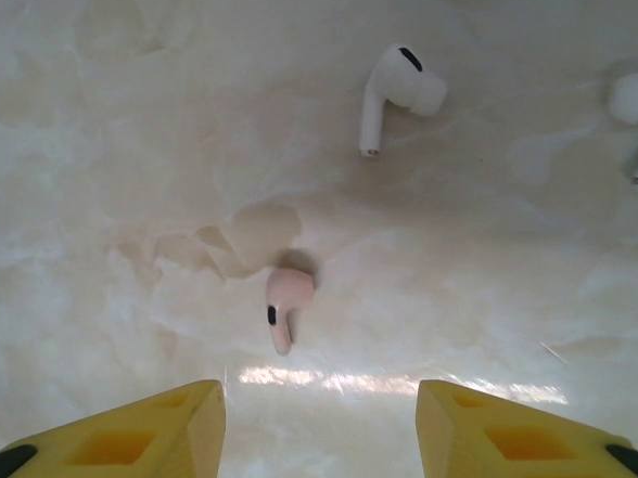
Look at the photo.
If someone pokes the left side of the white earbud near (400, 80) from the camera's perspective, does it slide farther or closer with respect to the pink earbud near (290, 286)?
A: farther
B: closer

A: farther

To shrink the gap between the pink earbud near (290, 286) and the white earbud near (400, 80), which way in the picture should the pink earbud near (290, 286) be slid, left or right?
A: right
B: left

A: right

